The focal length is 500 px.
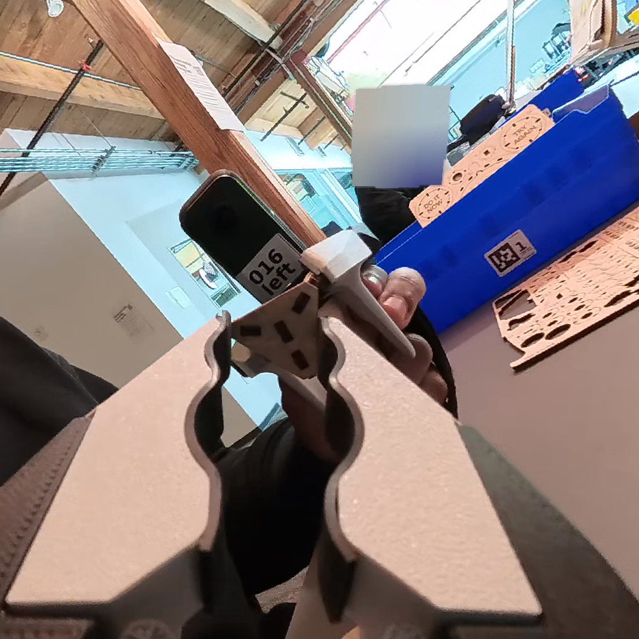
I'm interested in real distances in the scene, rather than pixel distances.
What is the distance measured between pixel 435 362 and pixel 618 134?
348 millimetres

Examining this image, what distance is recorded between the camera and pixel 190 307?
4.720 metres

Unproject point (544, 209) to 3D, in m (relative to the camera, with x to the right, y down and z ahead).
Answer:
(0.211, -0.099, 0.512)

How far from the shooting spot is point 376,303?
0.657 ft

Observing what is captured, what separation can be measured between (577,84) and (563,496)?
204.0 centimetres

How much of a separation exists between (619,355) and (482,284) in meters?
0.257

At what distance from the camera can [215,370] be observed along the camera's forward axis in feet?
0.349

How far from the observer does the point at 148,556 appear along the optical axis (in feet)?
0.211

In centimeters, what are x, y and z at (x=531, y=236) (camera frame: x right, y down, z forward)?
(20.4, -7.6, 52.2)

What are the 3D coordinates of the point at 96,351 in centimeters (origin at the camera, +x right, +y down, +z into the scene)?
(-211.5, 33.5, 456.4)

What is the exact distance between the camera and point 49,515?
69 millimetres

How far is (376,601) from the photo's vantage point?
0.068 m

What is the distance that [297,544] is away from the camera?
1.152ft

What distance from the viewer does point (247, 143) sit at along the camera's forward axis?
2.128 metres

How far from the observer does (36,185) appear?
4.268 metres
